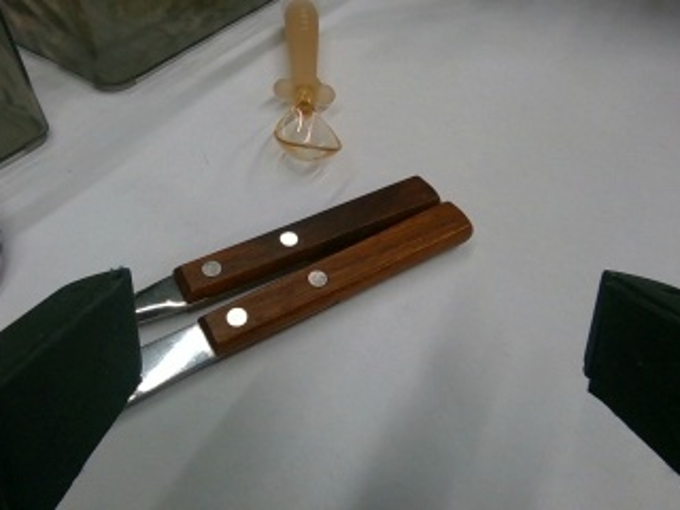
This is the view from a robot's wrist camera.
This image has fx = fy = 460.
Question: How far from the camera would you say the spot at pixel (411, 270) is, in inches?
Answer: 6.4 inches

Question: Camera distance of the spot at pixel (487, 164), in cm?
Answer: 20.6 centimeters

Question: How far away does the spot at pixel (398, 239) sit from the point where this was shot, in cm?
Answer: 15.8 centimeters

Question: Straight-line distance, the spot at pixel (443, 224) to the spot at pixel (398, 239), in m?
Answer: 0.019 meters

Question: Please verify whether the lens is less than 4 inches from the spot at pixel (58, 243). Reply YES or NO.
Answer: NO

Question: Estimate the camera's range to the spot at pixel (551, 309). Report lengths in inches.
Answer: 6.4 inches

